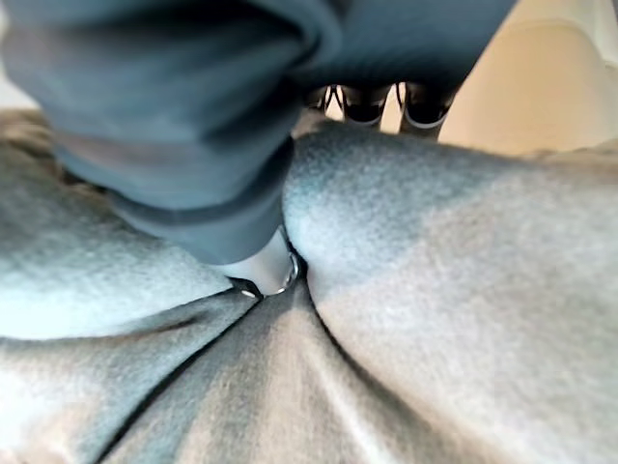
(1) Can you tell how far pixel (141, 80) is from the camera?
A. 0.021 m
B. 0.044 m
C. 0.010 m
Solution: B
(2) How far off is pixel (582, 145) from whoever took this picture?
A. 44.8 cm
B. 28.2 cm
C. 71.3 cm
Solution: B
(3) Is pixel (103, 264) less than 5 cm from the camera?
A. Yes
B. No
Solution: B
